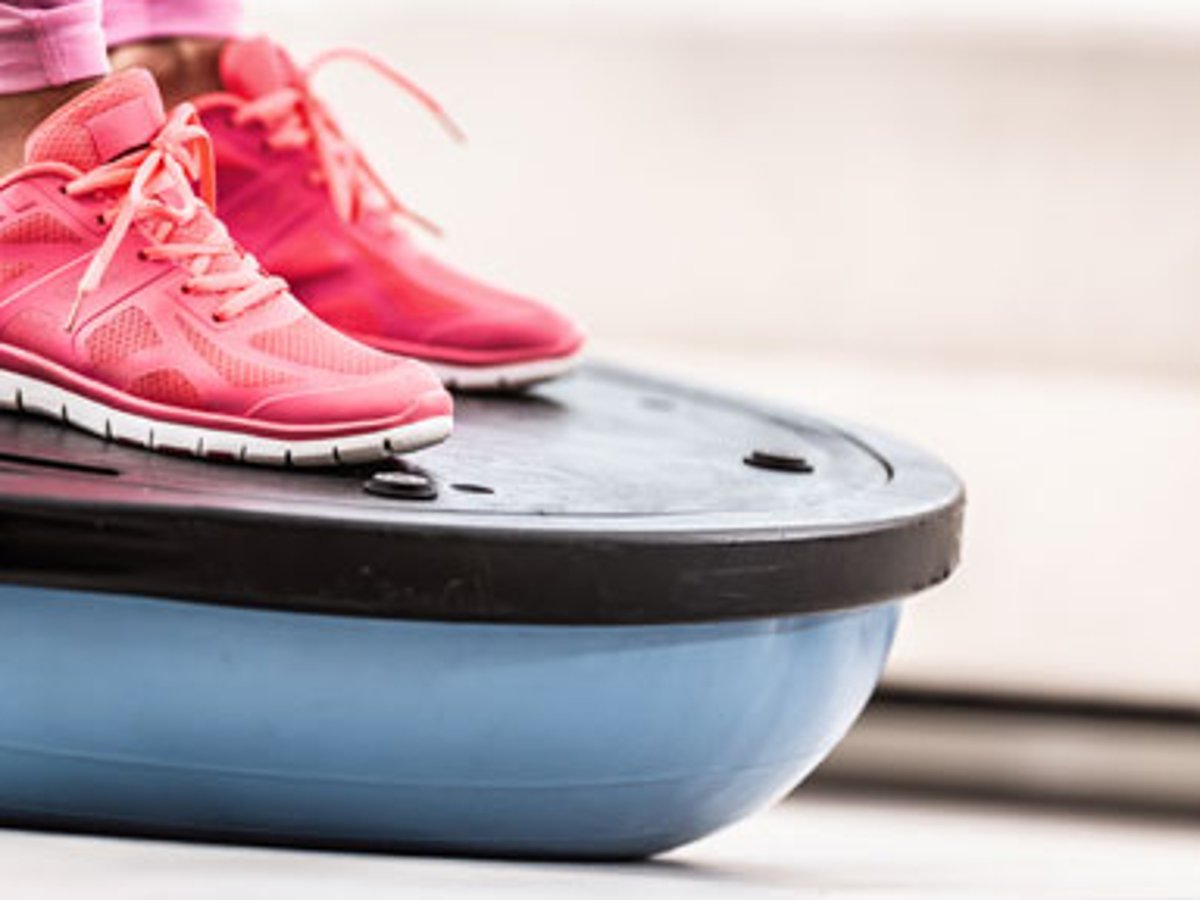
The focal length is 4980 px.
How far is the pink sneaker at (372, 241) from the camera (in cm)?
200.6
